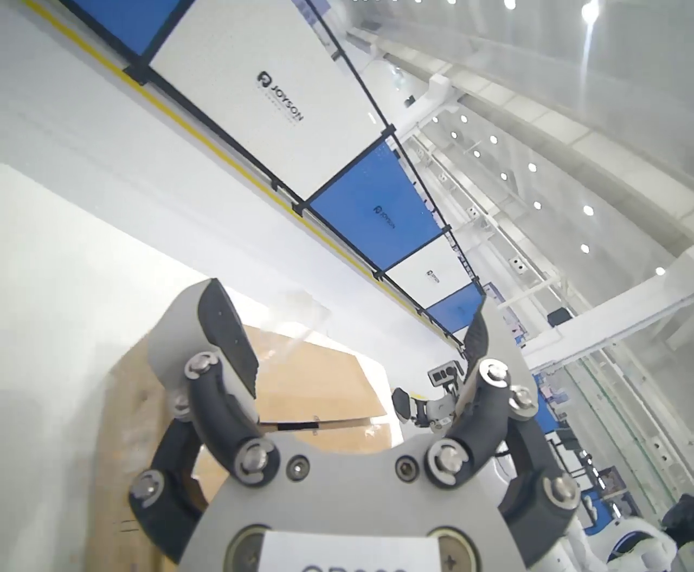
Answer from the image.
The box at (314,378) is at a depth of 1.1 ft.
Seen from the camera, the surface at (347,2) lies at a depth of 14.6 ft.
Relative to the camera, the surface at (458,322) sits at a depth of 16.7 ft.
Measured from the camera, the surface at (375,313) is 9.6 ft away.
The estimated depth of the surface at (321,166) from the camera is 7.6 ft.
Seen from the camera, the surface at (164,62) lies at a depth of 5.1 ft.
